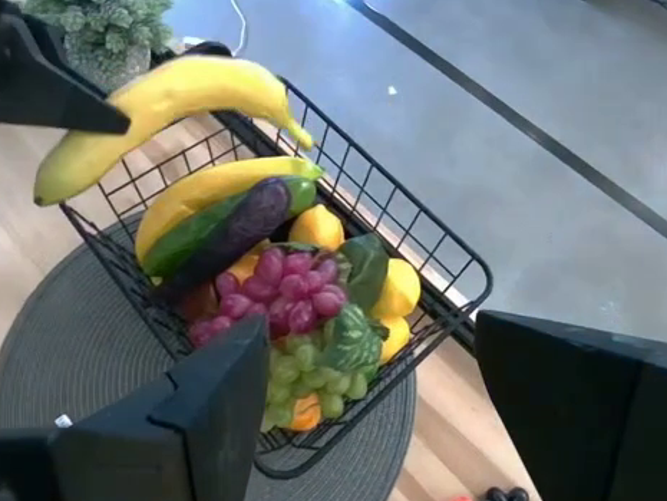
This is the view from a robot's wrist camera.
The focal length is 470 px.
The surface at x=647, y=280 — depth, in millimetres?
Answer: Roughly 1564 millimetres
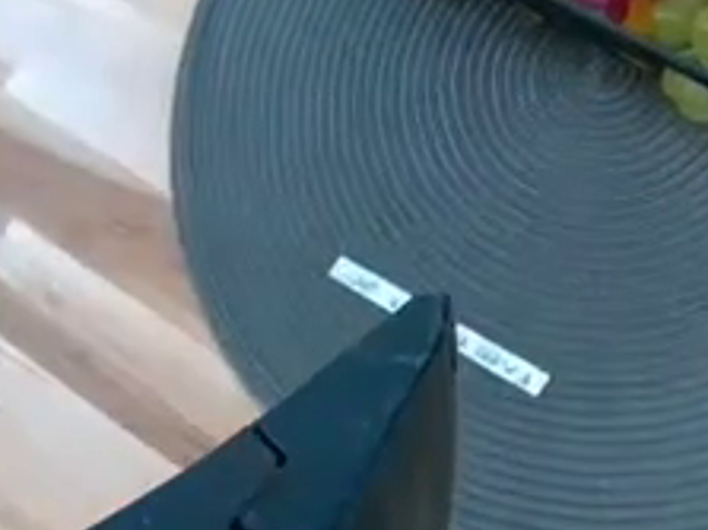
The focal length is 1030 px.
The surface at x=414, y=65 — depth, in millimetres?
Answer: Roughly 433 millimetres
